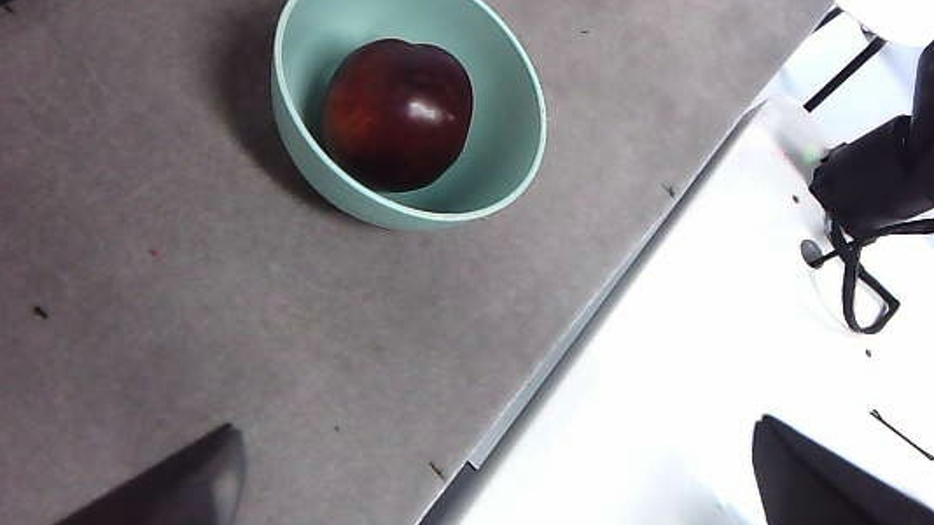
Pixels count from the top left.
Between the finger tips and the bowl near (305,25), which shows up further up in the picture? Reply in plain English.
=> The bowl near (305,25) is further up in the picture.
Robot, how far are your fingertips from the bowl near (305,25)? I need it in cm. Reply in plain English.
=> The Euclidean distance from the gripper fingertips to the bowl is 25.1 cm.
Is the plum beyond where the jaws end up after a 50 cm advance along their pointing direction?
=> Nope
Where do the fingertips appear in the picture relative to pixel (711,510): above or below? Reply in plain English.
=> The fingertips appear above pixel (711,510) in the picture.
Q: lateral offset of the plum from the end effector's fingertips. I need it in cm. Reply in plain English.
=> Measured sideways from the fingers, the position of the plum is 4.3 cm left.
